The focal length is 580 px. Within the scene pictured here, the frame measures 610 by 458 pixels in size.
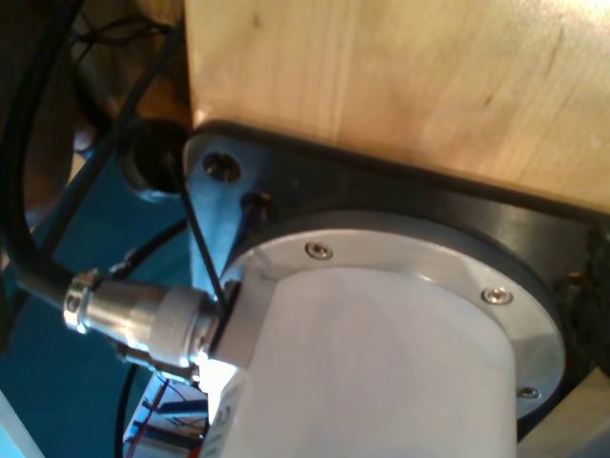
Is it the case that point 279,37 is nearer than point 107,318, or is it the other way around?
point 279,37

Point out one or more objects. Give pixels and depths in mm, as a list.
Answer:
- wooden board (400,77): 138 mm
- metal connector (144,320): 182 mm

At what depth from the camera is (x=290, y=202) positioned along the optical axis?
0.172 meters

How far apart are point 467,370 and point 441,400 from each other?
0.014 meters

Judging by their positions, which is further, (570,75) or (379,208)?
(379,208)

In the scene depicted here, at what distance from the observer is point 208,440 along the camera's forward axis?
0.153 metres

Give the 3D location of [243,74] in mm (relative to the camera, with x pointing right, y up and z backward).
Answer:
(-15, 41, -150)

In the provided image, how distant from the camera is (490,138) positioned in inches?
5.68

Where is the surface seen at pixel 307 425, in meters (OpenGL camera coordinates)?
(0.001, -0.046, -0.138)

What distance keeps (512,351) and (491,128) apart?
7.8 centimetres

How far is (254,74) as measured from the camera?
0.149m

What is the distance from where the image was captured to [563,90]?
0.130m

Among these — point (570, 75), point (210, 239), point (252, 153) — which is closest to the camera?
point (570, 75)

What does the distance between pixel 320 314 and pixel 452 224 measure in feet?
0.146

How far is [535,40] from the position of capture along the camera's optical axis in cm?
12.4

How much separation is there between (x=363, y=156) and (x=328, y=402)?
0.065 meters

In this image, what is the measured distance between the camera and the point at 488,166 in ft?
0.494

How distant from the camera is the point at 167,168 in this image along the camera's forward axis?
178mm
